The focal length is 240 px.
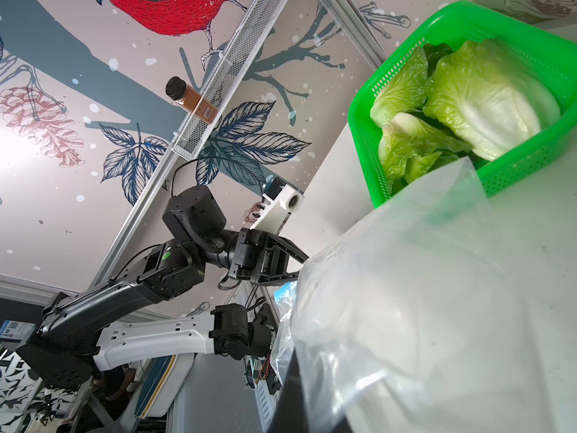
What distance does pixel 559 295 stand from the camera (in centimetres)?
23.7

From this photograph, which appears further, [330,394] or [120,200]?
[120,200]

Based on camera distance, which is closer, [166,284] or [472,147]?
[472,147]

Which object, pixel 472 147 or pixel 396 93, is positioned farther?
pixel 396 93

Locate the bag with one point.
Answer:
(427,300)

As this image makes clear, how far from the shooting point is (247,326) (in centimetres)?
54.7

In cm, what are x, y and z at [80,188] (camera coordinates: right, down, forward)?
(-51.5, -6.6, 64.6)

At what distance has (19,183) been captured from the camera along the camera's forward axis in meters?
0.606

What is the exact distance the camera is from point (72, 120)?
1.953 ft

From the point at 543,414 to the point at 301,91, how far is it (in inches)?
30.02

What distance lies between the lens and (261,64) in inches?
26.43

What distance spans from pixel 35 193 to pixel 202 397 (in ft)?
2.158

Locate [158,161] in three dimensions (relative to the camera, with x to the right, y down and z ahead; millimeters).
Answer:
(-344, -137, 677)

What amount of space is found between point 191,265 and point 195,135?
36.1 centimetres

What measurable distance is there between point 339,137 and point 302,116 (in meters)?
0.130

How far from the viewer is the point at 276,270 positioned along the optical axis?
34.6 centimetres

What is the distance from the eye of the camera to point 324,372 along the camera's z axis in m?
0.079

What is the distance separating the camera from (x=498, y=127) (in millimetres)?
283
